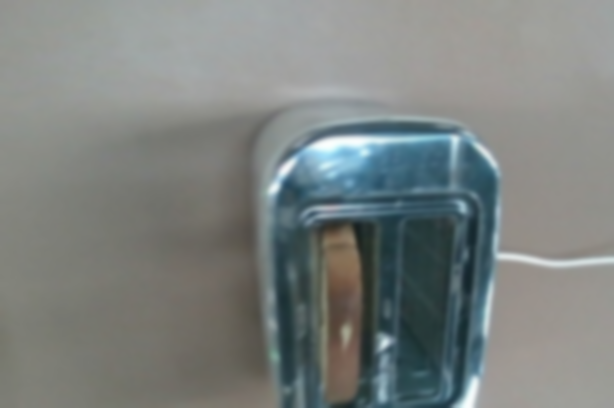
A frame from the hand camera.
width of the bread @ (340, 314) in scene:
22 millimetres
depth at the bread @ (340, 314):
312 millimetres
